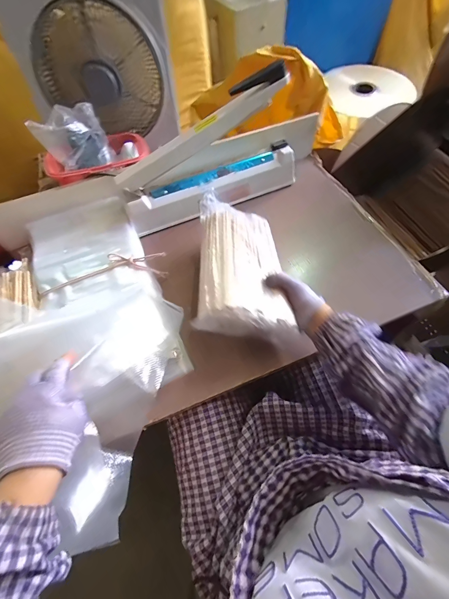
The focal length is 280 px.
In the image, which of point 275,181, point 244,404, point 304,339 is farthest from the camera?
point 275,181

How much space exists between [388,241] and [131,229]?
1.808ft

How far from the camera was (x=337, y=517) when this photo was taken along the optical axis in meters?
0.221

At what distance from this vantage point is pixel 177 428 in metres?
0.482

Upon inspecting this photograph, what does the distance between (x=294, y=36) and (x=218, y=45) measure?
0.417 meters

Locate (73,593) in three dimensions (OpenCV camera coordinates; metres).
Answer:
(-0.364, 0.708, 0.665)

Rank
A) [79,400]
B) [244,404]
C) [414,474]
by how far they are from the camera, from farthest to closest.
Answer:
[244,404] > [79,400] > [414,474]

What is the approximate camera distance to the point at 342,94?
42.92 inches

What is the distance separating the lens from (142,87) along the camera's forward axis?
2.201 feet

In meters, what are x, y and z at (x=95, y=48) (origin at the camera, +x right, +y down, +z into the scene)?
(-0.284, -0.550, 0.605)

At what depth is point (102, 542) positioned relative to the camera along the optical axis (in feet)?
1.068

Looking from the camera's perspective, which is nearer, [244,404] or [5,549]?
[5,549]

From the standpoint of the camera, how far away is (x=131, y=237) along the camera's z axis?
1.945ft

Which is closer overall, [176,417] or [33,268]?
[176,417]

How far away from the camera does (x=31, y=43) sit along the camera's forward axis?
57.5cm

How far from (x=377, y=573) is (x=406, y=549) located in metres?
0.027

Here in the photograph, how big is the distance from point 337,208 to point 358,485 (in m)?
0.571

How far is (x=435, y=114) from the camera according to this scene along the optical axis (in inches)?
26.54

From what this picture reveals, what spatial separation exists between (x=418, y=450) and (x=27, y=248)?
2.509 feet

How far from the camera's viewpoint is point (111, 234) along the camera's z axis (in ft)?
1.930

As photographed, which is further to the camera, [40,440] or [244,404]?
[244,404]

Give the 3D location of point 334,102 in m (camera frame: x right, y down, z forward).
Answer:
(0.449, -0.803, 1.122)

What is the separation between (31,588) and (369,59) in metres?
1.864
